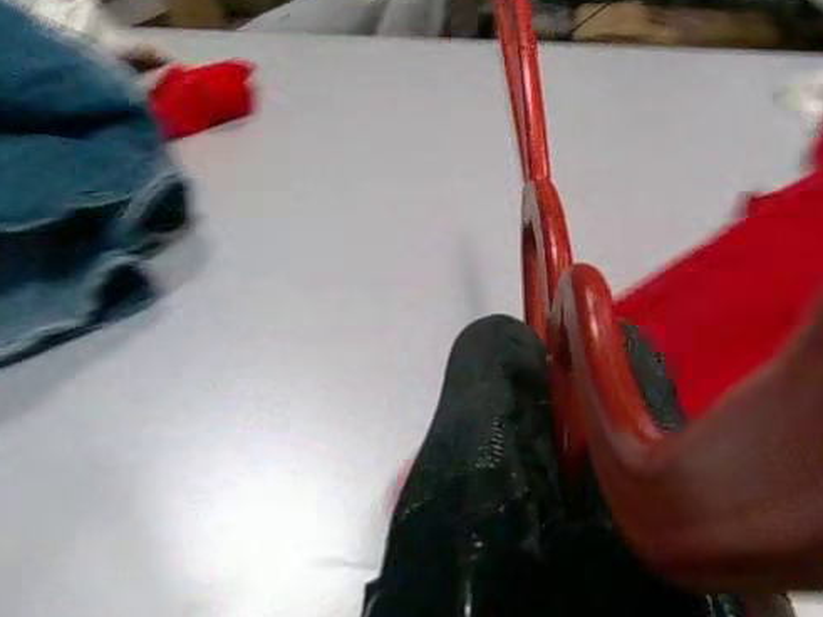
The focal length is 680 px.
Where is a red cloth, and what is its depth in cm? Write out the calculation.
Location: (196, 98)
Edge pixels: (201, 67), (206, 129)
Span in pixels = sqrt((206 - 201)^2 + (129 - 67)^2) = 62 px
Real span ≈ 5.1 cm
Distance from the camera = focal length * real span / span in pixels = 680 * 5.1 / 62 = 55.9 cm
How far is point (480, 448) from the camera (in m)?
0.065
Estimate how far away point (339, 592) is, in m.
0.228
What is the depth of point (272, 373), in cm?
31.2
